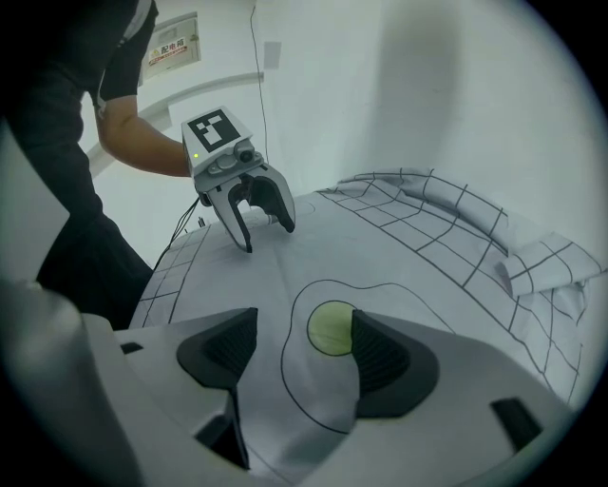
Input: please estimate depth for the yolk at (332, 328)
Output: 10.4cm
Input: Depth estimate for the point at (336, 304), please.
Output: 12.1cm
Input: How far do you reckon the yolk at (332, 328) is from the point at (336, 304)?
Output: 2.2cm
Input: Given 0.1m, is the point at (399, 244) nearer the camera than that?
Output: No
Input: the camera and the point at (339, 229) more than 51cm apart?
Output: No
